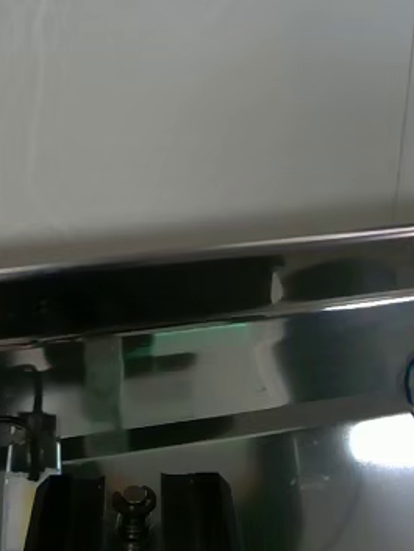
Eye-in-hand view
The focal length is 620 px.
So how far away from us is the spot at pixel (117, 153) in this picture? It's about 0.116 meters away.
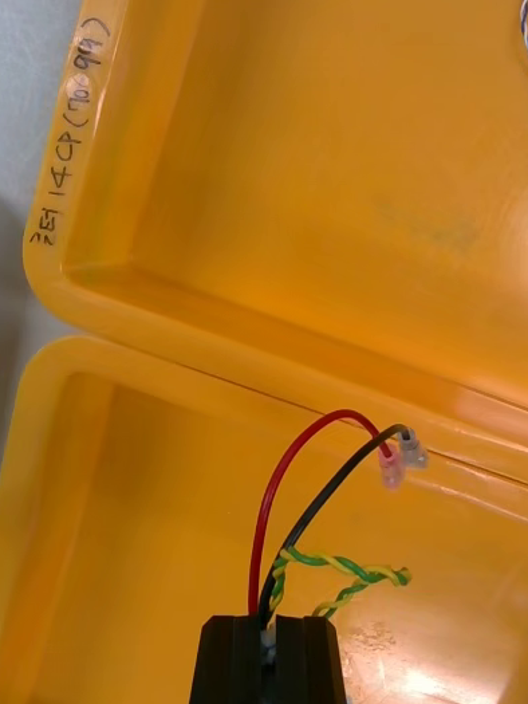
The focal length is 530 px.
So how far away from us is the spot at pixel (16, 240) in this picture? It's about 0.264 meters away.
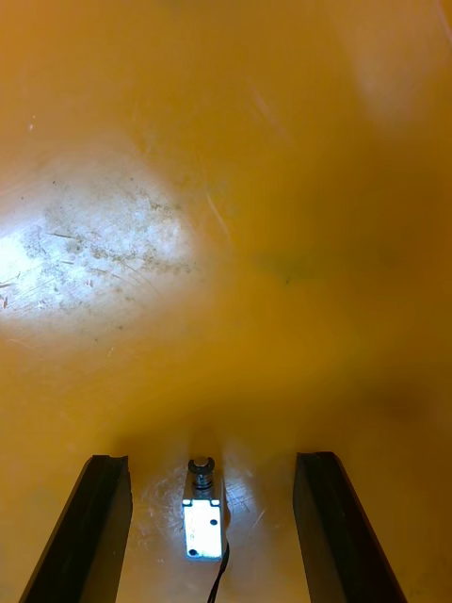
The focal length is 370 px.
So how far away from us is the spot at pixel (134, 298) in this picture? It's about 0.097 meters away.
